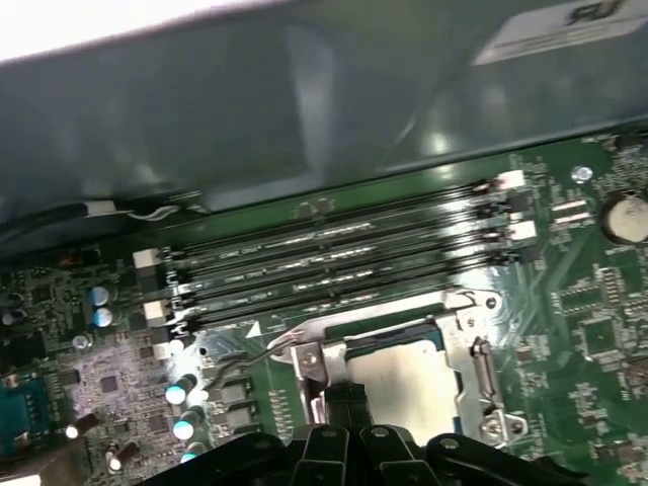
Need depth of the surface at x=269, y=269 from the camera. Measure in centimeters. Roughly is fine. I'd estimate 17 centimeters.
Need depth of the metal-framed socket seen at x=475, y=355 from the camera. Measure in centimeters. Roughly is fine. I'd estimate 17 centimeters.
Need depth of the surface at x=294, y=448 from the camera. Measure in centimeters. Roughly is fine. I'd estimate 11 centimeters.
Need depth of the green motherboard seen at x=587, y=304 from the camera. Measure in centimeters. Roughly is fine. I'd estimate 18 centimeters.
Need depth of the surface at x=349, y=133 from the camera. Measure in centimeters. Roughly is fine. I'd estimate 10 centimeters.
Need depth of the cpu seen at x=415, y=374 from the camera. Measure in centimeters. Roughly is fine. I'd estimate 17 centimeters.
